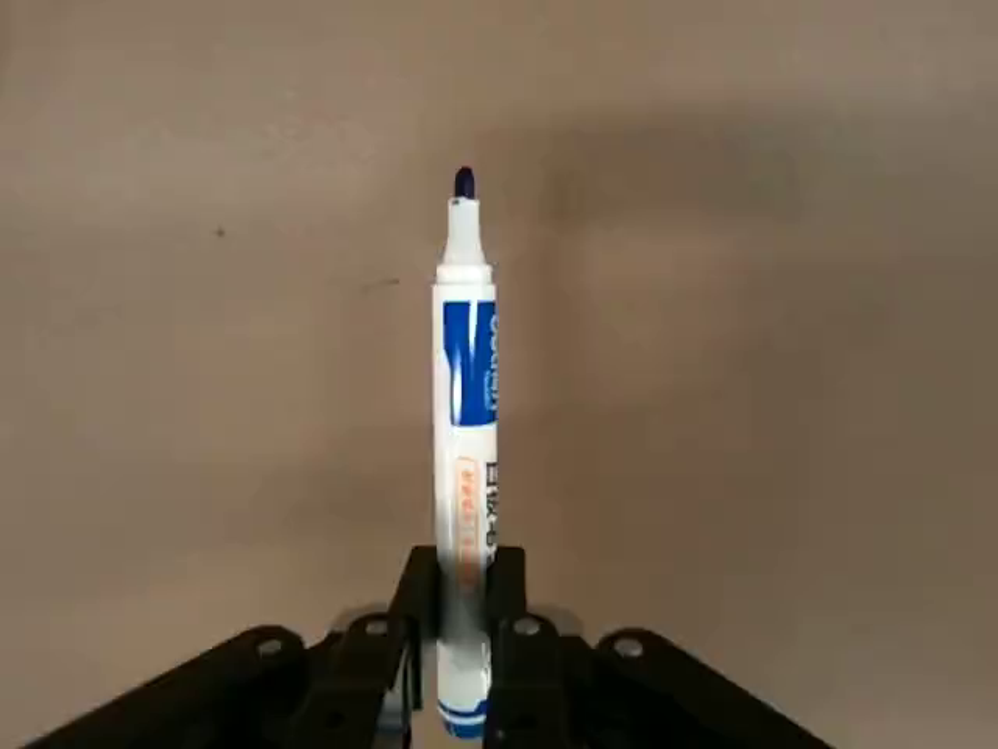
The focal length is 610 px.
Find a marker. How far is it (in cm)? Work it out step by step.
Pixel: (465, 383)
Endpoints: (435, 452), (496, 452)
Size in pixels = 496 - 435 = 61 px
Physical size ~ 1.4 cm
Distance from the camera = focal length * physical size / size in pixels = 610 * 1.4 / 61 = 14.0 cm
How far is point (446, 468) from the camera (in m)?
0.14
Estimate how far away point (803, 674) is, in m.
0.25
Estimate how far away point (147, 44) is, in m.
0.17
